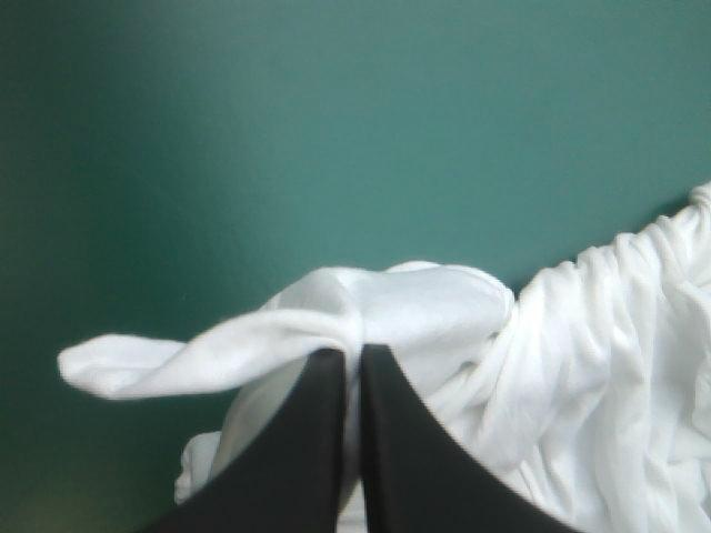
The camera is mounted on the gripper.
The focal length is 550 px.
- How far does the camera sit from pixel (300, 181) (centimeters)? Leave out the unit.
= 32.2
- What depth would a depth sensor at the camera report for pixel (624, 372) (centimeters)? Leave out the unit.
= 27.9
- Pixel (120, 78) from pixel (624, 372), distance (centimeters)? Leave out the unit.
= 32.4
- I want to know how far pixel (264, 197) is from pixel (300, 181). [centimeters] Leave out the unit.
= 2.3
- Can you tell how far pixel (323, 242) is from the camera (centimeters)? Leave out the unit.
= 31.4
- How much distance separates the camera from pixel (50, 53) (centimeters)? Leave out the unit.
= 33.0
